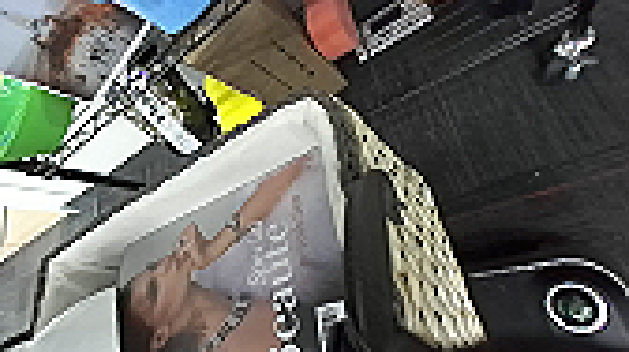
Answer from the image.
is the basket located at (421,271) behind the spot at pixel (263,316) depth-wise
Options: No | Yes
No
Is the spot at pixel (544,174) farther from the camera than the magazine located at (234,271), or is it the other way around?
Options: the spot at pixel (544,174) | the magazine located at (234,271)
the spot at pixel (544,174)
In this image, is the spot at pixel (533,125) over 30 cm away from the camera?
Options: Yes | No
Yes
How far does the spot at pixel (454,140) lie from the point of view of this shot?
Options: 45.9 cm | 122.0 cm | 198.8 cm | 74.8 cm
74.8 cm
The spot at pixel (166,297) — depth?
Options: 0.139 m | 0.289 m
0.289 m
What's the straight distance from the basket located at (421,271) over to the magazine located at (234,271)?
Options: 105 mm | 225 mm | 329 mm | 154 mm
154 mm
